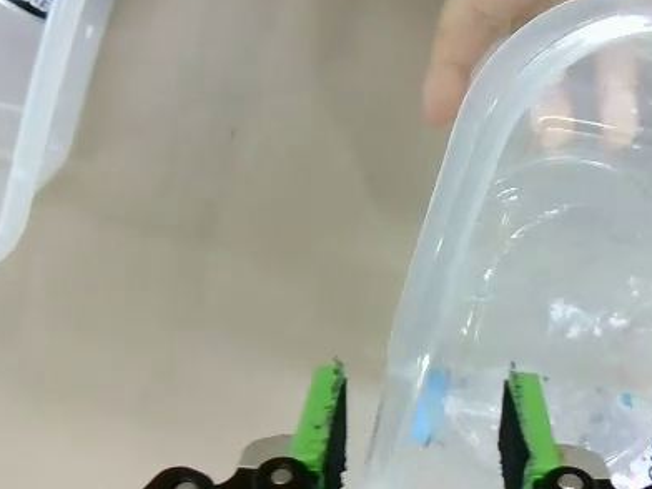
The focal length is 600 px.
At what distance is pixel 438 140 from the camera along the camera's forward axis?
0.296 metres

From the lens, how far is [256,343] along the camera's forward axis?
33.4 centimetres

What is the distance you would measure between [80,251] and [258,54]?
14.5cm

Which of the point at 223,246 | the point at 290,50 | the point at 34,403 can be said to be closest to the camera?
the point at 290,50

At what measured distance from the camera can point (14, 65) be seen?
0.284 meters

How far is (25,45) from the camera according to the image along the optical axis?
0.281m

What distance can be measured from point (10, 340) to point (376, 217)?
235 millimetres

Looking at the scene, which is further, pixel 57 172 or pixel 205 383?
pixel 205 383

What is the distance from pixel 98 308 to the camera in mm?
328

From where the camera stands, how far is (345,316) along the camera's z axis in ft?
1.078

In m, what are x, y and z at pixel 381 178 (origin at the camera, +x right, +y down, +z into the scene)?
(0.028, -0.033, 0.303)

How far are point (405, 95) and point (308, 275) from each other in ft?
0.348

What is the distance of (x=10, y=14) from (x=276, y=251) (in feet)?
0.640

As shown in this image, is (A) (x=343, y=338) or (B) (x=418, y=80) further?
(A) (x=343, y=338)

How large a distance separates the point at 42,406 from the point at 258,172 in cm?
21.0

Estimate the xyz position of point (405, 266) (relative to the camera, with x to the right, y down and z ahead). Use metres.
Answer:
(0.042, 0.012, 0.318)

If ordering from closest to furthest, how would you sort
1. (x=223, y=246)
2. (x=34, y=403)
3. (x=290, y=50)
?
(x=290, y=50) < (x=223, y=246) < (x=34, y=403)

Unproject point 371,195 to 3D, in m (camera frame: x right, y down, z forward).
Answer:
(0.023, -0.025, 0.306)

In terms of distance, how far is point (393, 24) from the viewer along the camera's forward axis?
278 mm

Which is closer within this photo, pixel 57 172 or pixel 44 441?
pixel 57 172

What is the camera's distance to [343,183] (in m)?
0.304

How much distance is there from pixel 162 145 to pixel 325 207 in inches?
3.53

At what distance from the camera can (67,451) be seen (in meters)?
0.363
